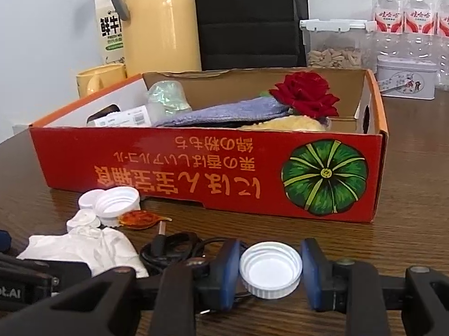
The nearer to the camera, of the purple cloth @ (261,109) and the white ribbed plastic bottle cap @ (271,266), is the white ribbed plastic bottle cap.
From the image, the width of the red rose is estimated at 6cm.
Measured from the camera, the closer of the cardboard box @ (327,175) and the red rose is the cardboard box.
The direct distance between the cardboard box @ (327,175) and the purple cloth @ (261,109) works out to 11cm.
